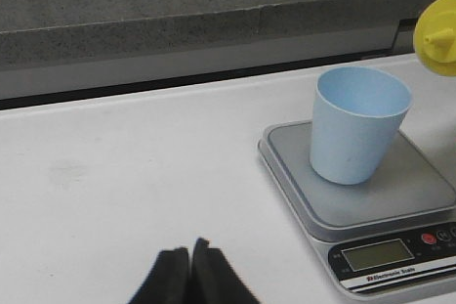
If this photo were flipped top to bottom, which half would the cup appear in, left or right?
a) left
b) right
b
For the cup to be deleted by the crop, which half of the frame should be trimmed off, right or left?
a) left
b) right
b
